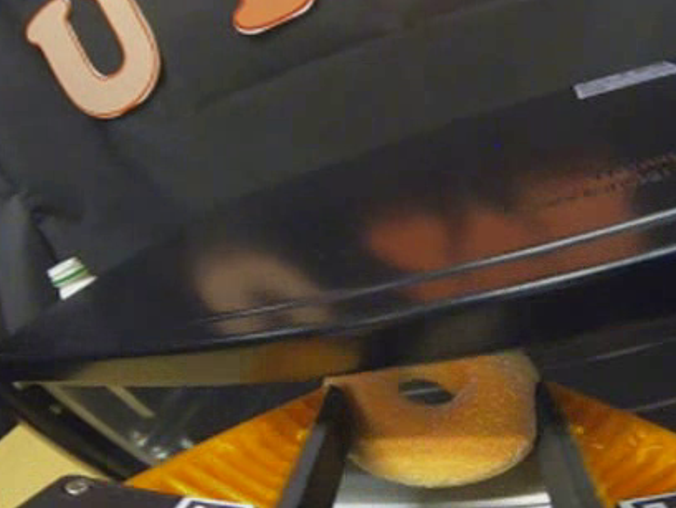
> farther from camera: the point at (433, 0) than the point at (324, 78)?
No
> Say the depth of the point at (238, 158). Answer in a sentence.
The point at (238, 158) appears at a camera distance of 66.1 cm.
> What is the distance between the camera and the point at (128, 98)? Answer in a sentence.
The camera is separated from the point at (128, 98) by 60.1 cm.
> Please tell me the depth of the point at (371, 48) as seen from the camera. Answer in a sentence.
The camera sees the point at (371, 48) at a depth of 51.6 cm.
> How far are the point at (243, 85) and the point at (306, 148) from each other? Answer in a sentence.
The point at (243, 85) and the point at (306, 148) are 17.1 cm apart.
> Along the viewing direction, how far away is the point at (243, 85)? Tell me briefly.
The camera depth at the point at (243, 85) is 59.1 cm.
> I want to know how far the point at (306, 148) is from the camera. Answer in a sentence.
Relative to the camera, the point at (306, 148) sits at a depth of 63.1 cm.
